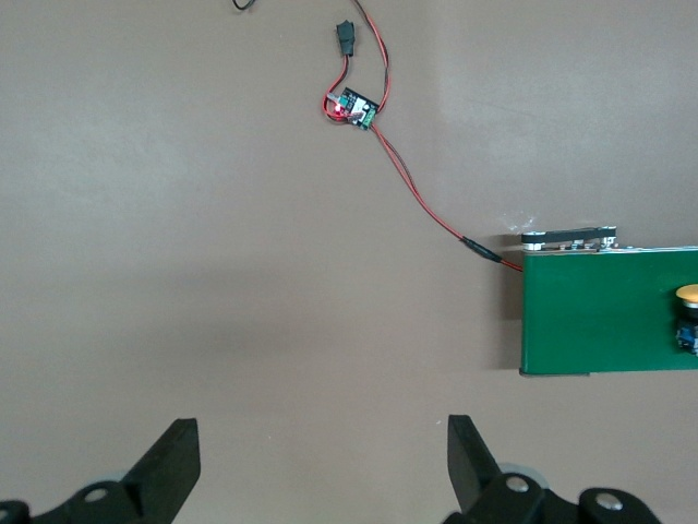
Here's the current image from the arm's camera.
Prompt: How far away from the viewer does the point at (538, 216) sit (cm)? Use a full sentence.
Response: From the lens, the point at (538, 216) is about 55.1 cm away.

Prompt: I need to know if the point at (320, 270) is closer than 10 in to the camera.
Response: no

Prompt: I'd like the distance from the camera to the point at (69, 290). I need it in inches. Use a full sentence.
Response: The point at (69, 290) appears at a camera distance of 23.5 in.

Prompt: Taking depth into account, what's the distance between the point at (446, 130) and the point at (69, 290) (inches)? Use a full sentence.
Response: The distance of the point at (446, 130) from the point at (69, 290) is about 22.3 in.

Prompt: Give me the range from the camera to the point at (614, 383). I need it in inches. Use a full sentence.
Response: The point at (614, 383) lies at roughly 23.1 in from the camera.

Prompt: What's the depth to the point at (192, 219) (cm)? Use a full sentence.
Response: Looking through the camera, the point at (192, 219) is about 57.2 cm away.

